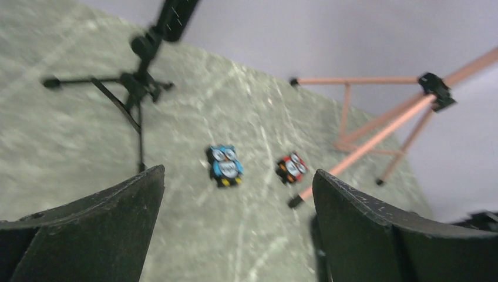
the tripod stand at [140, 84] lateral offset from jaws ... 128 mm left.
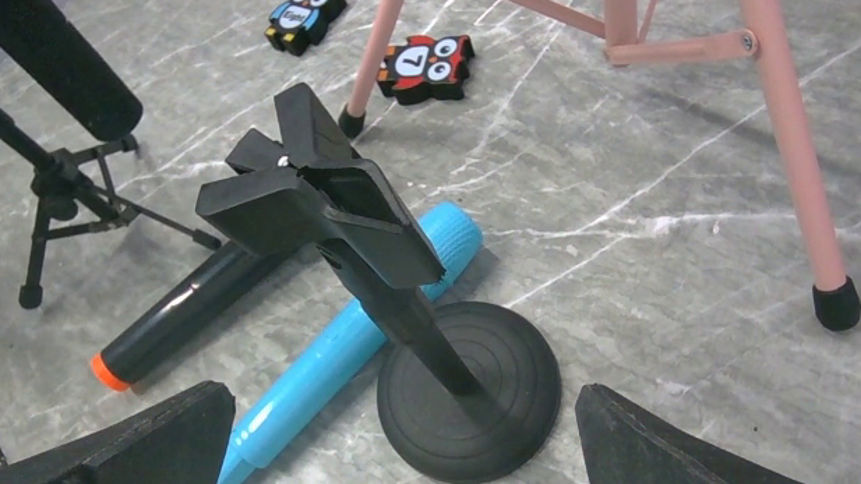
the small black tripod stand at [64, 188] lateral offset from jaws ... 261 mm left.
